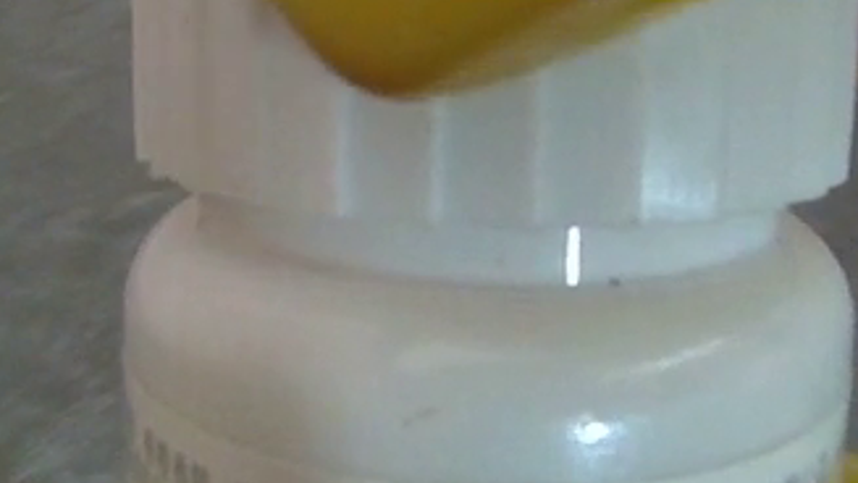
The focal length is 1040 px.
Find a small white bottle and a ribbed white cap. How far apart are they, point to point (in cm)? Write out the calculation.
Small white bottle: at (486, 363), depth ≈ 5.0 cm
Ribbed white cap: at (709, 114), depth ≈ 5.3 cm
Offset across the image ≈ 1.7 cm
Depth offset = 5.3 - 5.0 = 0.3 cm
Distance = √(offset across the image² + depth offset²) = √(1.7² + 0.3²) = 1.7 cm
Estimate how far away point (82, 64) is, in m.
0.446
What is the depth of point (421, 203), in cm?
5.2
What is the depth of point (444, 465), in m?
0.049
